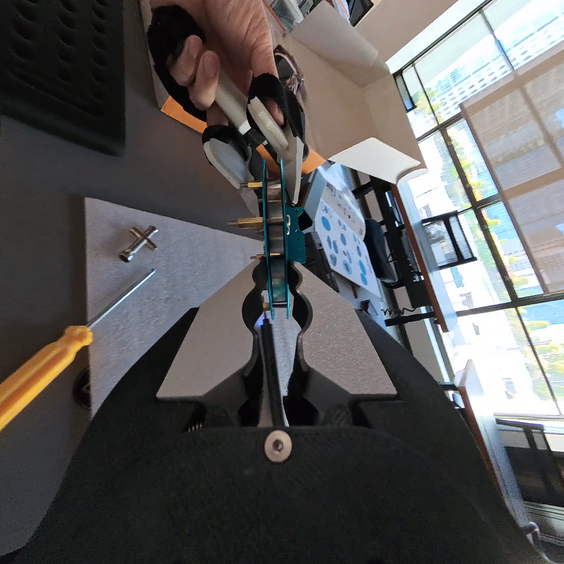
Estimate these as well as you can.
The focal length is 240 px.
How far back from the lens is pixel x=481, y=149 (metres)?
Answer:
2.9 m
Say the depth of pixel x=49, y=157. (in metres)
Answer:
0.2 m
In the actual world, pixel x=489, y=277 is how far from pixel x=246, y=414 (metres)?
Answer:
3.6 m
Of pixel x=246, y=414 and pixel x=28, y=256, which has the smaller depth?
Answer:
Pixel x=28, y=256
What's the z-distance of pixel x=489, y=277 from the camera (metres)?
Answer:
2.8 m
